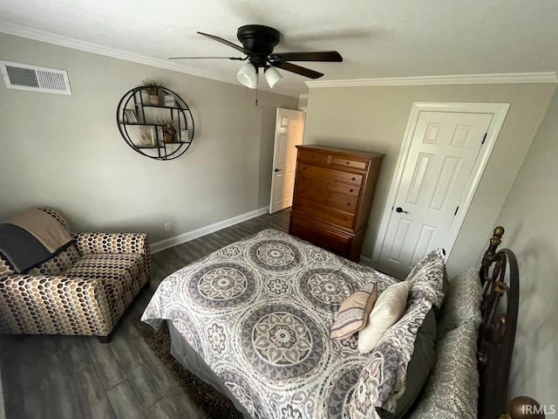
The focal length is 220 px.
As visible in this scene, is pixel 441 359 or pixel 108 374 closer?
pixel 441 359

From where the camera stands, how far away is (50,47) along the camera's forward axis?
75.0 inches

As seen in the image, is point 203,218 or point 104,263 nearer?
point 104,263

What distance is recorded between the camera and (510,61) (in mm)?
1606

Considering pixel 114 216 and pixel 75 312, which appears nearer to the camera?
pixel 75 312

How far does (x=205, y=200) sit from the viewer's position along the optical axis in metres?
3.54

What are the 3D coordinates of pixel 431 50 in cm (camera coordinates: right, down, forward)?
(107, -112, 155)

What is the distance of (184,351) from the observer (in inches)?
65.2

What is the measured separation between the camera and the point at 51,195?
7.11 feet

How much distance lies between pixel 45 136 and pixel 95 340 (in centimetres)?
188

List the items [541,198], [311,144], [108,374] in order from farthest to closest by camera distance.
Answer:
[311,144] > [108,374] > [541,198]

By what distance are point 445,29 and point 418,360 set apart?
1.70 metres

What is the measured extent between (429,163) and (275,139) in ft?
8.12

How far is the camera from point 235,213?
413 centimetres

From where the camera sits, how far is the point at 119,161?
2.50m

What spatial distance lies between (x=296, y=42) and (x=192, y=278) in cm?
192

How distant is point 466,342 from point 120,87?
3409 mm

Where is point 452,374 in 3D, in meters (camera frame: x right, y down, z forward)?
(0.68, 0.65, 0.87)

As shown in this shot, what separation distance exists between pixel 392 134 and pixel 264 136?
220 cm

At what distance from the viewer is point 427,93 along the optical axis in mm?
2311

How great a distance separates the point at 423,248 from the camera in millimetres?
2686

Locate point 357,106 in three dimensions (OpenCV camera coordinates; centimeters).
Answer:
(98, -129, 275)

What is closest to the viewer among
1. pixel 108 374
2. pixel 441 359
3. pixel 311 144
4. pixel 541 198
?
pixel 441 359
